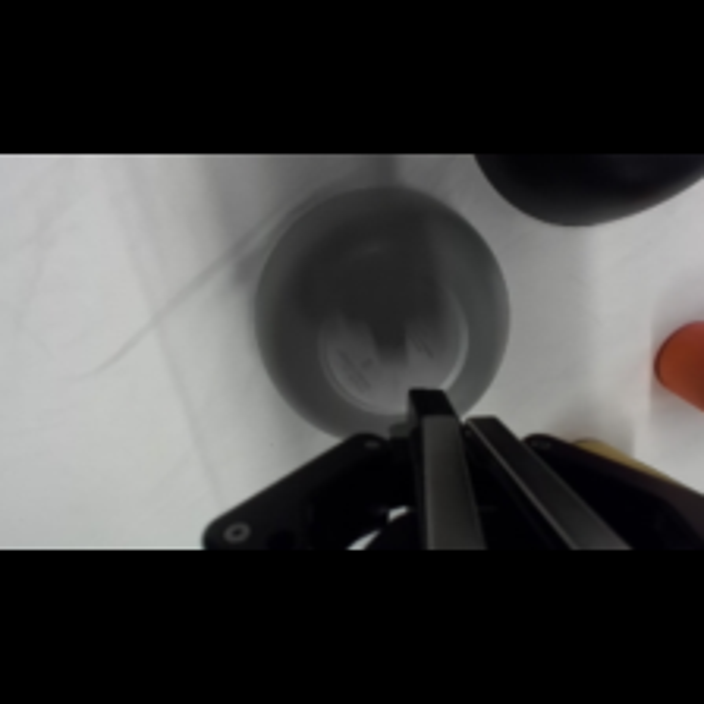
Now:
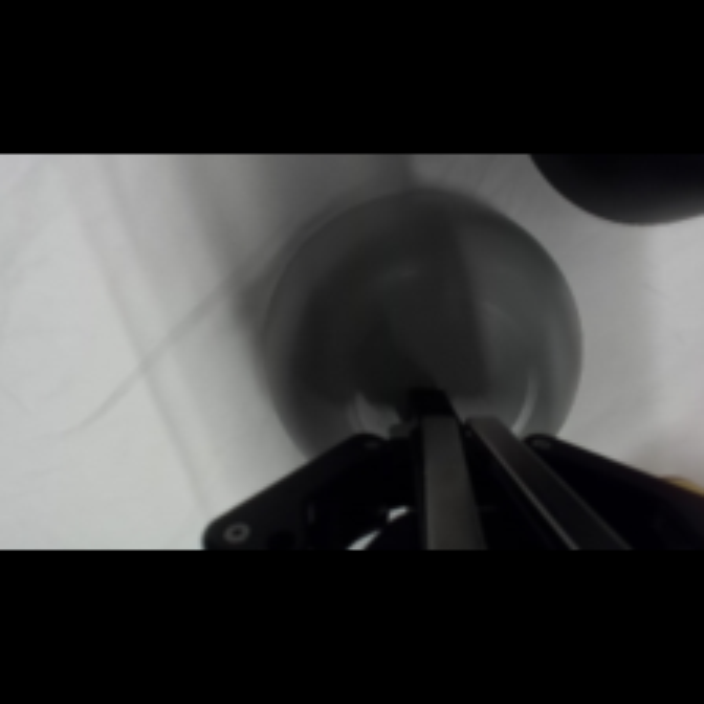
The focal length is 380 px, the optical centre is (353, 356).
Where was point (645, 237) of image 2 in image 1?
[572, 236]
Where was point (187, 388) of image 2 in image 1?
[189, 341]
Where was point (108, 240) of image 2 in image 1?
[131, 213]
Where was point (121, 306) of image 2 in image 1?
[138, 268]
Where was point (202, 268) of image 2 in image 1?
[208, 241]
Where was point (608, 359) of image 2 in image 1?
[539, 336]
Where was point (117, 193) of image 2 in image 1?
[141, 174]
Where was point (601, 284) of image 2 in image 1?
[535, 272]
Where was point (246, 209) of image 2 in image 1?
[246, 193]
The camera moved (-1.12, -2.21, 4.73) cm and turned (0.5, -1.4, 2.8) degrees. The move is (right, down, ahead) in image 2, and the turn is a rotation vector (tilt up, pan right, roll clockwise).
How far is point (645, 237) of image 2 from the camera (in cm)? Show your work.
Same point in image 1: (572, 236)
Lens distortion: small
Without the rotation = (572, 236) rotated by (-0.5, 1.4, -2.8) degrees = (578, 227)
Parallax in x = 578 − 645 = -67 px
Pixels from centre = 578 − 353 = 225 px
Depth = (focal length × move right − pixels from centre × move ahead) / parallax = (380 × (-1.12) − 225 × 4.73) / (-67) = (-425.6 − 1064.25) / (-67) = -1489.85 / (-67) = 22.2 cm
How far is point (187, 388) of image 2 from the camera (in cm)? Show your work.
Same point in image 1: (189, 341)
Lens distortion: small
Without the rotation = (189, 341) rotated by (-0.5, 1.4, -2.8) degrees = (199, 352)
Parallax in y = 352 − 388 = -36 px
Pixels from centre = 352 − 356 = -4 px
Depth = (focal length × move down − pixels from centre × move ahead) / parallax = (380 × (-2.21) − (-4) × 4.73) / (-36) = (-839.8 − (-18.92)) / (-36) = -820.88 / (-36) = 22.8 cm
